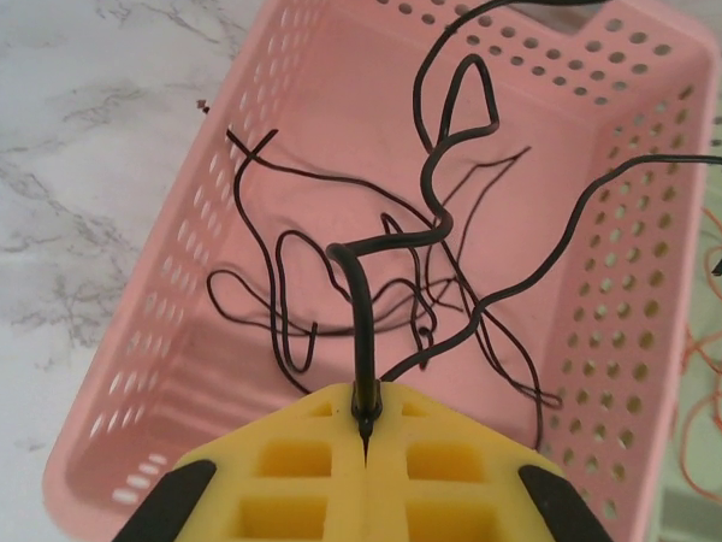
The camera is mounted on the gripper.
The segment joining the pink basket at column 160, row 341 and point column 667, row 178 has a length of two hundred fifty-one millimetres.
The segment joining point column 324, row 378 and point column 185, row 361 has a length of sixty-nine millimetres.
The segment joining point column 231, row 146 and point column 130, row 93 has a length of one hundred millimetres.
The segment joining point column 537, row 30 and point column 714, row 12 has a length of ninety-eight millimetres.
